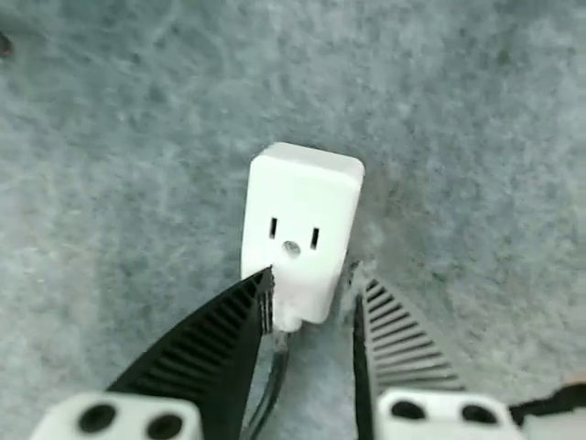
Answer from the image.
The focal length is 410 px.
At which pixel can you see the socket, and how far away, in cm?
(300, 229), 11.7 centimetres

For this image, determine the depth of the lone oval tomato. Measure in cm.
This image doesn't seem to have a lone oval tomato in it.

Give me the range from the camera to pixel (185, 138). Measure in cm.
About 12.8 centimetres.

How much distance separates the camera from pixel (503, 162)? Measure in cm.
Roughly 11.7 centimetres from the viewpoint.

